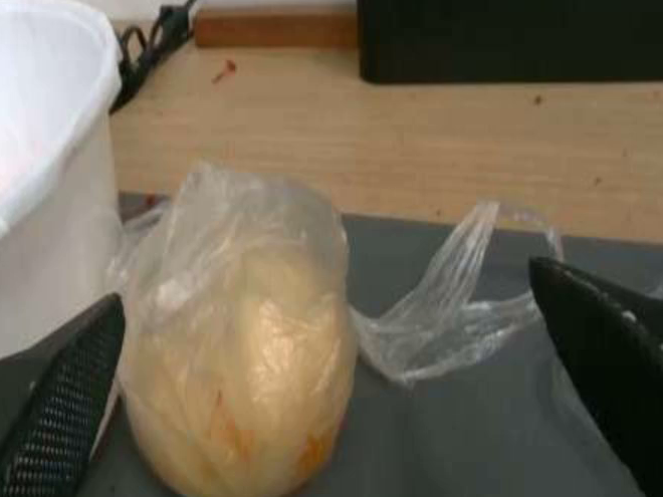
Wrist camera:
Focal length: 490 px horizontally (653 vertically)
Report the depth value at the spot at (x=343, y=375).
The depth is 14.9cm.
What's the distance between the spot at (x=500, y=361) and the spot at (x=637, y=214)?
10.7cm or so.
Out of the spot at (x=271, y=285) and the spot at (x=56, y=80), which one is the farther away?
The spot at (x=56, y=80), I'd say.
